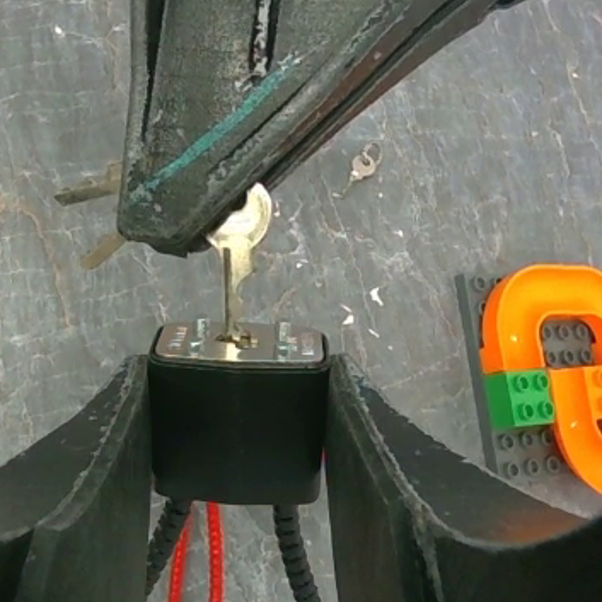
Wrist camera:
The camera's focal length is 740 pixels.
### Do you know how wide the green brick seen at x=517, y=389 is? A rough figure will do.
The real-world width of the green brick seen at x=517, y=389 is close to 4 centimeters.

### If I drew a straight line from the green brick seen at x=517, y=389 to the silver key seen at x=241, y=231, how long would it be? A rough figure will do.
The 3D distance between the green brick seen at x=517, y=389 and the silver key seen at x=241, y=231 comes to 33 centimeters.

### Which is farther from the spot the photo was taken from, the silver key seen at x=241, y=231 or the green brick seen at x=517, y=389?
Of the silver key seen at x=241, y=231 and the green brick seen at x=517, y=389, the one with the larger depth is the green brick.

### Tell me the distance from the viewpoint to the small black padlock seen at x=236, y=394. A rough figure will do.
The photo places the small black padlock seen at x=236, y=394 at a depth of 13 centimeters.

